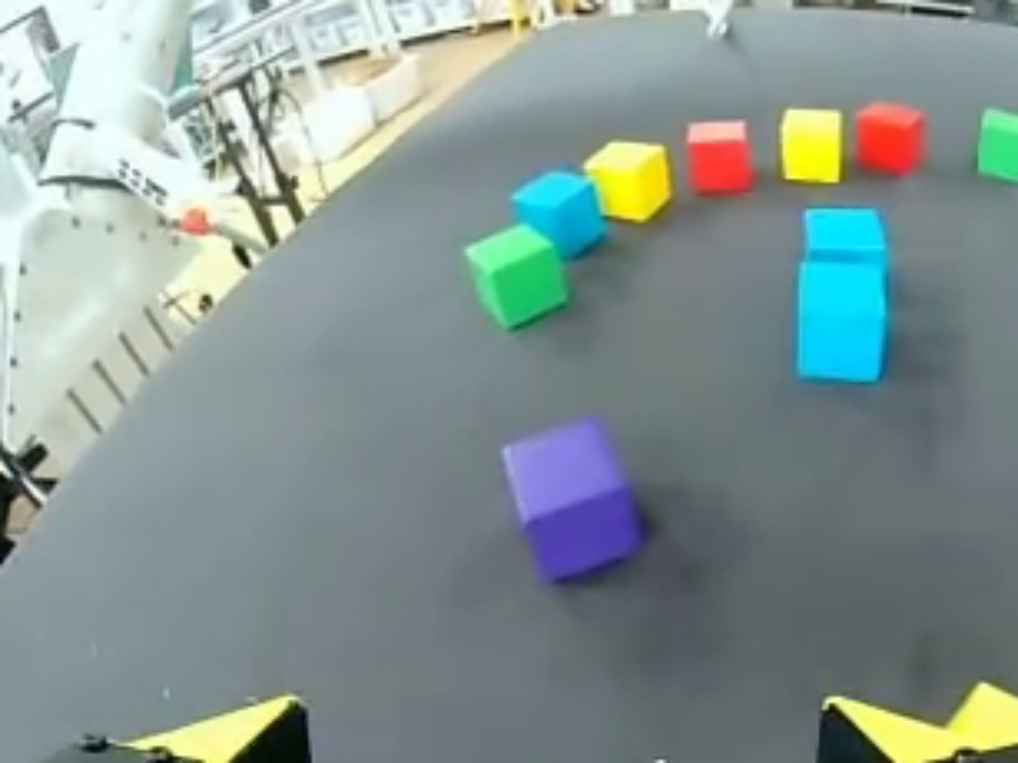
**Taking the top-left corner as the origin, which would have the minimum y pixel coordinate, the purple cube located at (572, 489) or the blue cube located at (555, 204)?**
The blue cube

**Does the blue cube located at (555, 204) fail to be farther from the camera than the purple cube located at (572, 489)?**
No

